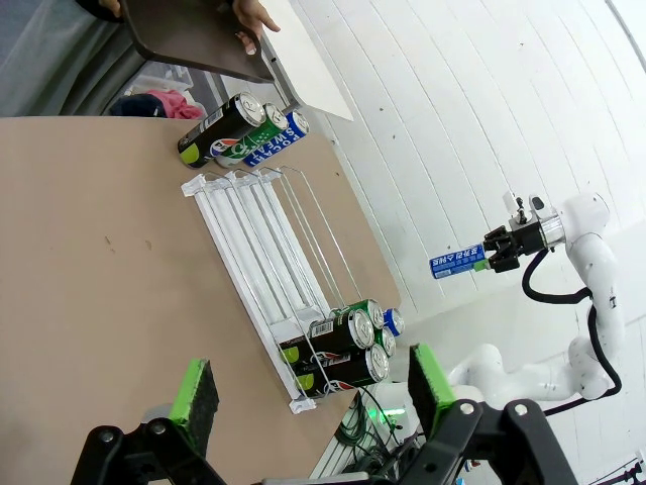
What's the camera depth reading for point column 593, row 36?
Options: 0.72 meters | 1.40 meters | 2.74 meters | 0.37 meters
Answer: 1.40 meters
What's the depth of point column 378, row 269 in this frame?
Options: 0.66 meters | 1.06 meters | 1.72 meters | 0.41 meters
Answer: 1.06 meters
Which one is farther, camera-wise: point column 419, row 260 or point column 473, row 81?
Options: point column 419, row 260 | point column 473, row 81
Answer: point column 419, row 260
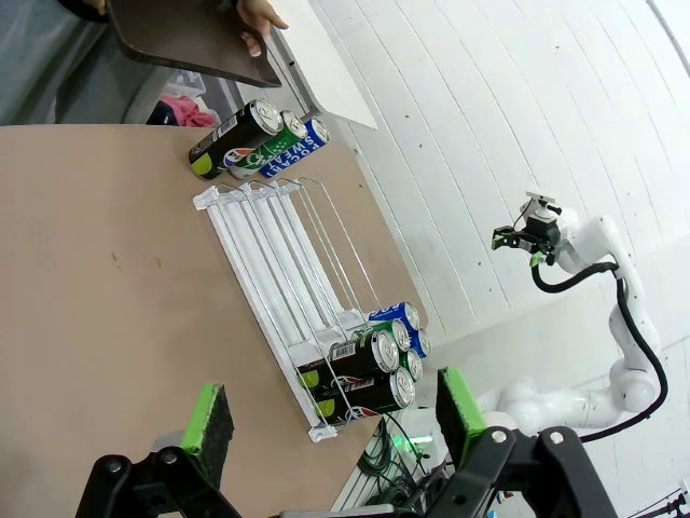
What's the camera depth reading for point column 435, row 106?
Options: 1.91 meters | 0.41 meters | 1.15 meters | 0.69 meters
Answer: 1.91 meters
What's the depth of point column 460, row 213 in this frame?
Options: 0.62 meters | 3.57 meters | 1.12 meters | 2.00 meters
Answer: 2.00 meters
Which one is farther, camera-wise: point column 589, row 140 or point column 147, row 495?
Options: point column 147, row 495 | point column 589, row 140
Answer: point column 589, row 140
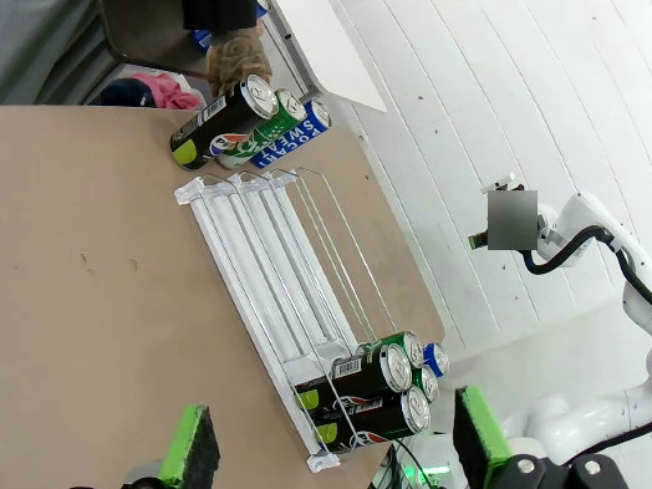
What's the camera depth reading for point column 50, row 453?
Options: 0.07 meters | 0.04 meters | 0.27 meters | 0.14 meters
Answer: 0.27 meters
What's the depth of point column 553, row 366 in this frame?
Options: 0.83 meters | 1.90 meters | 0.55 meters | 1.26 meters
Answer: 1.90 meters
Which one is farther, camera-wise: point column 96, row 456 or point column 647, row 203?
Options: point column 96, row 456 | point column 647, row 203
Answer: point column 647, row 203
